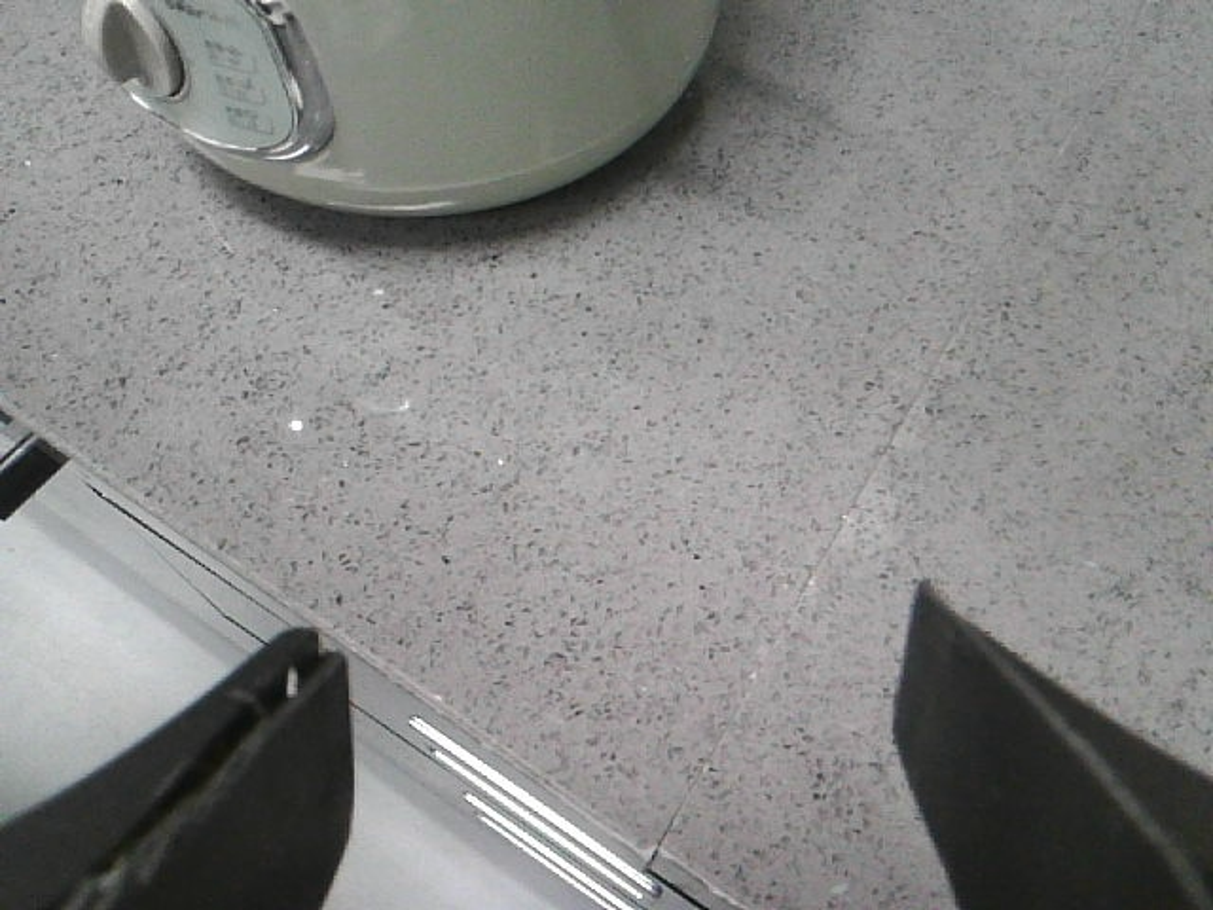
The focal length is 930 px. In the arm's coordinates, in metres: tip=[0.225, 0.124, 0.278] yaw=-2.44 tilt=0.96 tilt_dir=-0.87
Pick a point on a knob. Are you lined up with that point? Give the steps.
Knob: at (127, 38)
Spot straight below the gripper: (627, 898)
Gap right in the picture ~ -0.152 m
Gap up in the picture ~ 0.234 m
Picture right, in the arm's axes = (cos(yaw), sin(yaw)) = (cos(-2.44), sin(-2.44)) = (-0.764, -0.645)
Picture up, in the arm's axes = (-sin(yaw), cos(yaw)) = (0.645, -0.764)
Move = gap right * picture right + gap up * picture up = -0.152 * (-0.764, -0.645) + 0.234 * (0.645, -0.764) = (0.267, -0.081) m
Goal = tip + move = (0.225, 0.124) + (0.267, -0.081) = (0.492, 0.043) m
Distance to move = sqrt(0.267**2 + (-0.081)**2) = 0.279 m
Lined up (within 0.02 m)? 0.279 >= 0.02, so no
